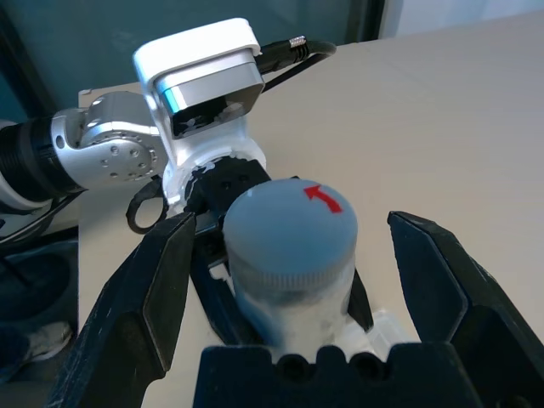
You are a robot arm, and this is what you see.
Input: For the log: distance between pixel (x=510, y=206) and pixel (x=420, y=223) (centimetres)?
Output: Approximately 38.1 centimetres.
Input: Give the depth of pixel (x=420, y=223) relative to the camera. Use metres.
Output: Approximately 0.105 metres.
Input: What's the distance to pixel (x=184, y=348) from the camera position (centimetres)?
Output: Approximately 28.8 centimetres.
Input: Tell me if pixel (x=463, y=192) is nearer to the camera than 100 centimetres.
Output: Yes.
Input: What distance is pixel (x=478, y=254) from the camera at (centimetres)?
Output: Approximately 34.7 centimetres.
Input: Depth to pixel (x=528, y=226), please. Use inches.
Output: Approximately 14.7 inches.
